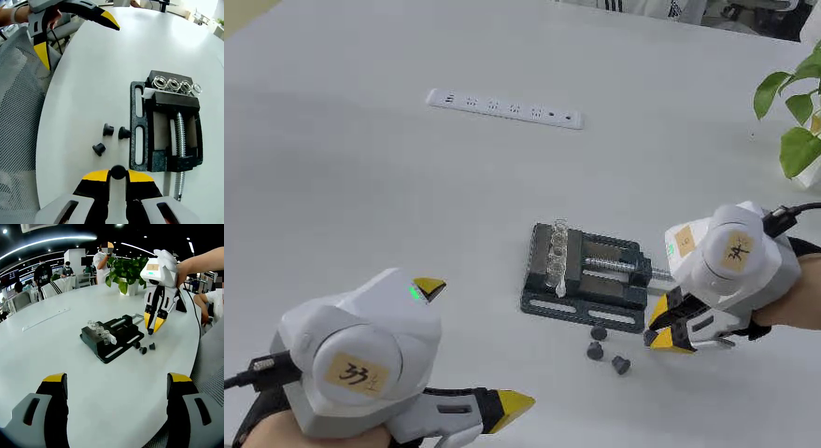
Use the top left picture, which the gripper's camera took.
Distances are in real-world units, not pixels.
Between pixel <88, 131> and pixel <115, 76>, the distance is 4.6 inches.
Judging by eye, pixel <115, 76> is 8.2 inches from the camera.
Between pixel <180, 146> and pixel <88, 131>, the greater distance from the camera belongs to pixel <88, 131>.
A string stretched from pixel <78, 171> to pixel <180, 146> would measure 6.1 inches.
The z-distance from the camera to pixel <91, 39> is 10.6 inches.
